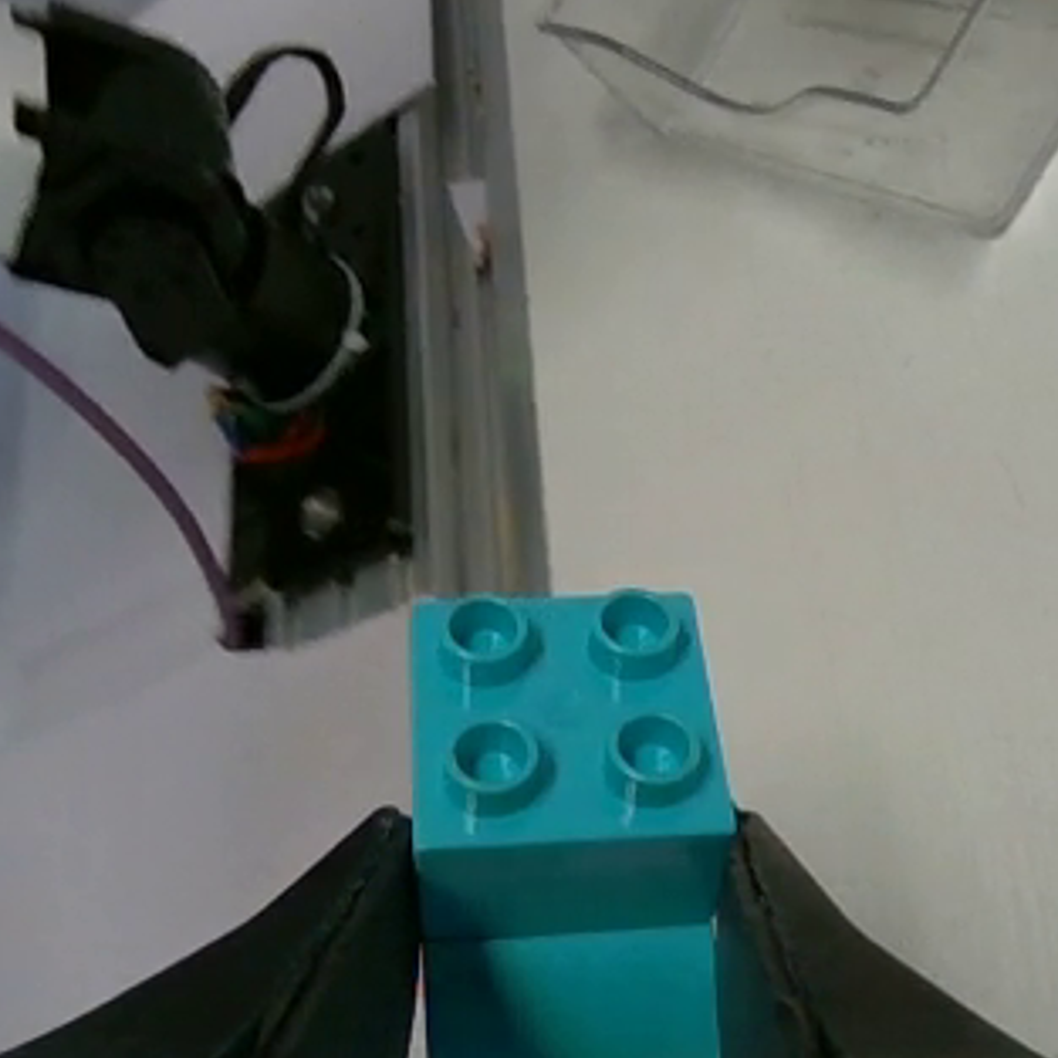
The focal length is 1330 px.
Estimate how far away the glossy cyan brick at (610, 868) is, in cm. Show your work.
Physical size ≈ 3.0 cm
Edge pixels: (421, 877), (725, 864)
Size in the image = √((725 − 421)² + (877 − 864)²) = 304 px
Distance from the camera = focal length × physical size / size in the image = 1330 × 3.0 / 304 = 13.1 cm
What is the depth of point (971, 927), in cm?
33.1
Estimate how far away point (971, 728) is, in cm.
34.6
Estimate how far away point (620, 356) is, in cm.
45.5
